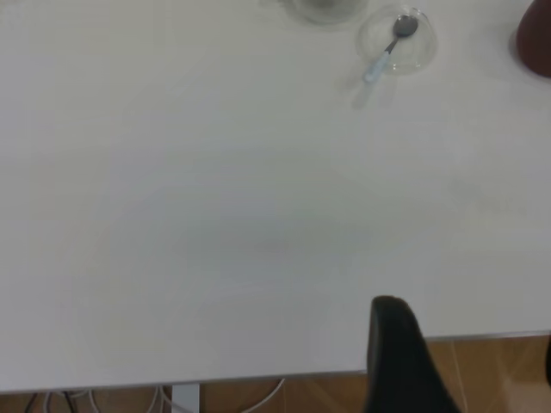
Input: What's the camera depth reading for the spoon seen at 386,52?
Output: 0.584 m
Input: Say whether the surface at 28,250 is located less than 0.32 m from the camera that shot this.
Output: nope
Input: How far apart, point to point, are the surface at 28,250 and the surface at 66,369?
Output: 0.119 m
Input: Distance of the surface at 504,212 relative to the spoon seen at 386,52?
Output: 0.215 m
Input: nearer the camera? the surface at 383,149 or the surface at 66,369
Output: the surface at 66,369
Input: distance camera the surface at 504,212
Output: 0.507 m
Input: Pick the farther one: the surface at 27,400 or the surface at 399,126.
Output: the surface at 27,400
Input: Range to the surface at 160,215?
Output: 0.507 m
